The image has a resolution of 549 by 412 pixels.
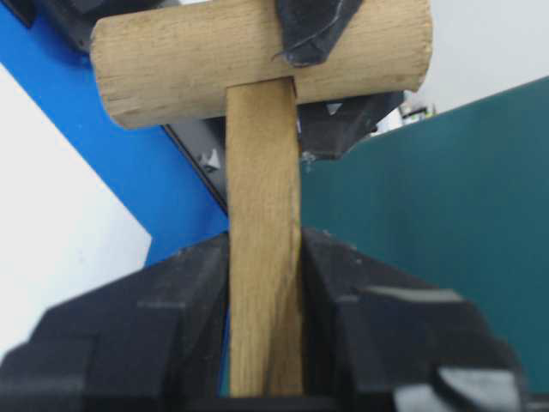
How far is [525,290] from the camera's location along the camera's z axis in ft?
1.646

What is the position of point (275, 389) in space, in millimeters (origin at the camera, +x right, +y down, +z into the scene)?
(1, 40, 127)

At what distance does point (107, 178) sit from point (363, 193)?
1.015 feet

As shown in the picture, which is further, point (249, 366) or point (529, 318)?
point (529, 318)

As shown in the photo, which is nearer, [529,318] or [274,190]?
[274,190]

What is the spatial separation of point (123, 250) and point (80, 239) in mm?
52

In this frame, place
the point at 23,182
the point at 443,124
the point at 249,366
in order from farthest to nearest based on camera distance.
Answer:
the point at 443,124, the point at 23,182, the point at 249,366

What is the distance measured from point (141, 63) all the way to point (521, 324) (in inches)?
17.21

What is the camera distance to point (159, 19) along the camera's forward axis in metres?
0.156

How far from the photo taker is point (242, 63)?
0.153 meters

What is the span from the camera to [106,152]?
49.8 cm

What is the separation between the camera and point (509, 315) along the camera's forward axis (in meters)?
0.494

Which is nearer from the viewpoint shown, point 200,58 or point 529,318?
point 200,58

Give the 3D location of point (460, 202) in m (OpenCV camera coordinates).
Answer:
(0.200, -0.013, 0.590)

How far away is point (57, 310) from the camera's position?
8.2 cm

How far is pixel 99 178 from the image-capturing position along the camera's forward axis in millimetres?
473

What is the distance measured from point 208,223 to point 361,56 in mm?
499

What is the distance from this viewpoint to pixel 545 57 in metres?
2.254

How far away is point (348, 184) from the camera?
686mm

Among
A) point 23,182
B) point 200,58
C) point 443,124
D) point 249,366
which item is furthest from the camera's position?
point 443,124

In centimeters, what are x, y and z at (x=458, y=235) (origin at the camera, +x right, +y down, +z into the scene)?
(19.1, 2.2, 56.8)

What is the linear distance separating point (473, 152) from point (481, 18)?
184.8 centimetres

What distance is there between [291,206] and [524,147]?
1.689 ft
